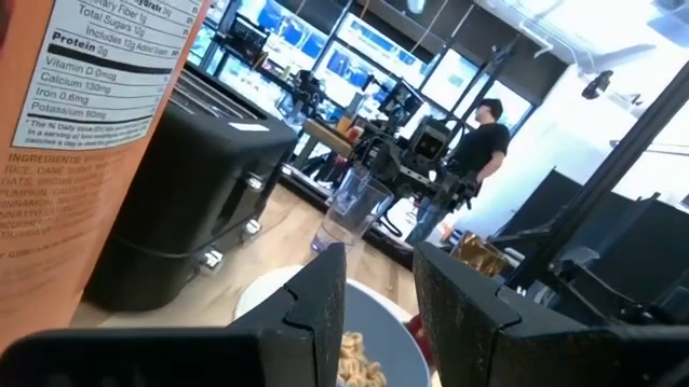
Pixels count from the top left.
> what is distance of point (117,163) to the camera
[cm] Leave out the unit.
12.8
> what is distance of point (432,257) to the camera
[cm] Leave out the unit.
9.2
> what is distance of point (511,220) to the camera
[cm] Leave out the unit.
505.7
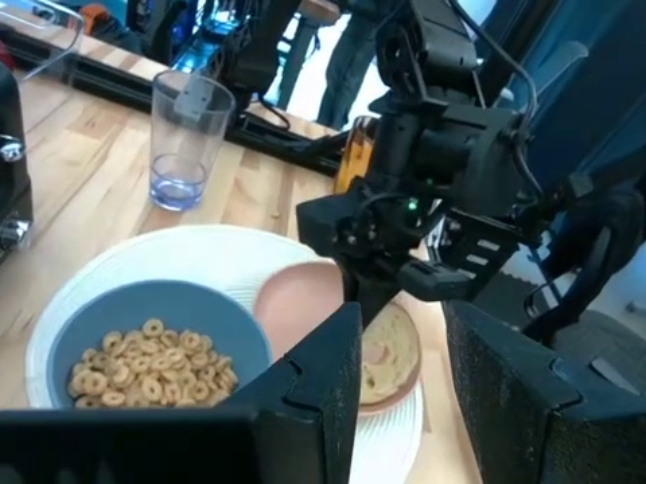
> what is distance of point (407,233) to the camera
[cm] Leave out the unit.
34.9
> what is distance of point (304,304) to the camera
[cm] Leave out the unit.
50.8
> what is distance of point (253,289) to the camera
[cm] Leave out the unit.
50.8
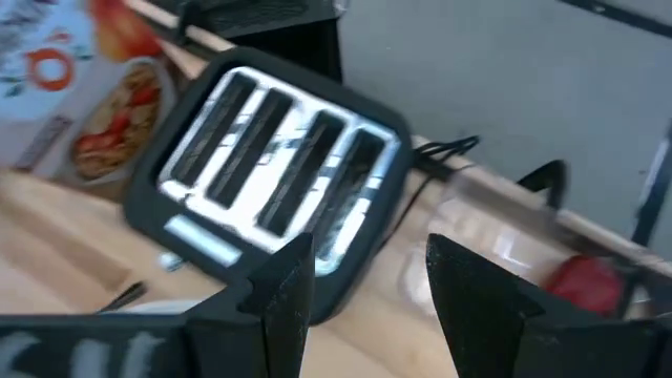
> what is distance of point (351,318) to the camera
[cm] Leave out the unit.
43.9
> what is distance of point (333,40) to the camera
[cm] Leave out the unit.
96.0
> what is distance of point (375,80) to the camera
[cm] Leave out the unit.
151.3
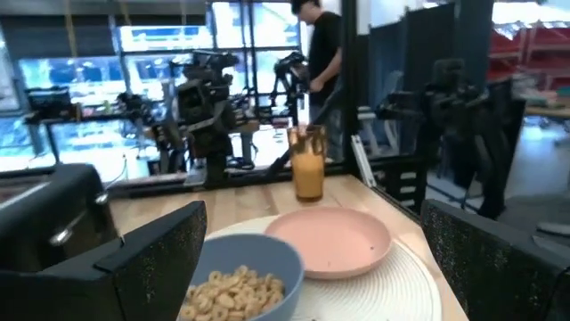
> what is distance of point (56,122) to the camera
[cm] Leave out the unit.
324.6
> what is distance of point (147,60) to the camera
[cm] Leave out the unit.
335.7
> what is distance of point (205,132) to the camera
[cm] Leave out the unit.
57.3
